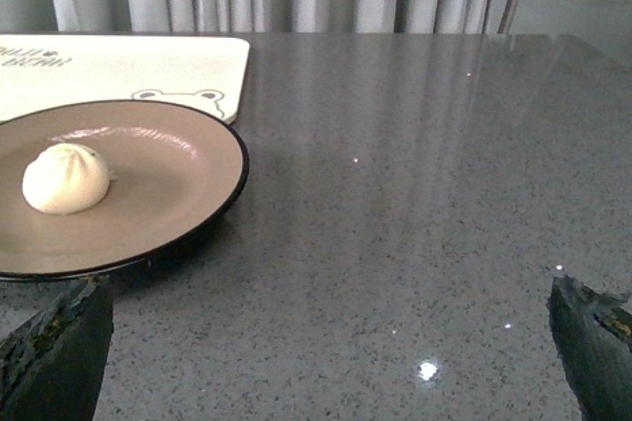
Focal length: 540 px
Direction to move the gripper sideways, away from the bun: right.
Best lateral move for the gripper to line up with the plate at (168, 179): left.
